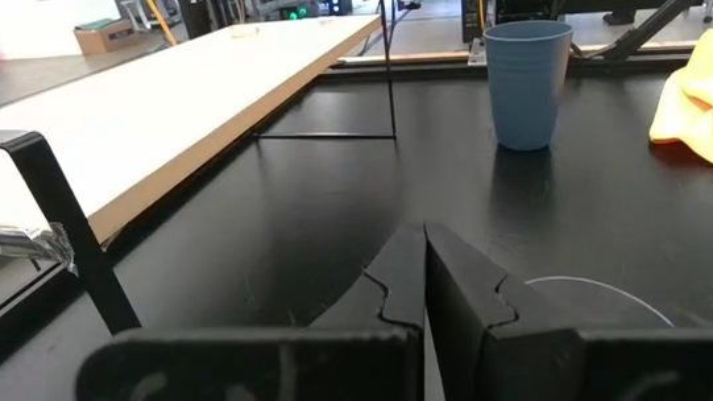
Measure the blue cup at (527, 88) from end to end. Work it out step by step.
Physical span ~ 13.9 cm
Endpoints: (527, 21), (527, 149)
Span in the image = 149 - 21 = 128 px
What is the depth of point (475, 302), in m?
0.065
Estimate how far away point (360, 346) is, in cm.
3.5
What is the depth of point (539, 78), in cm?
41.3
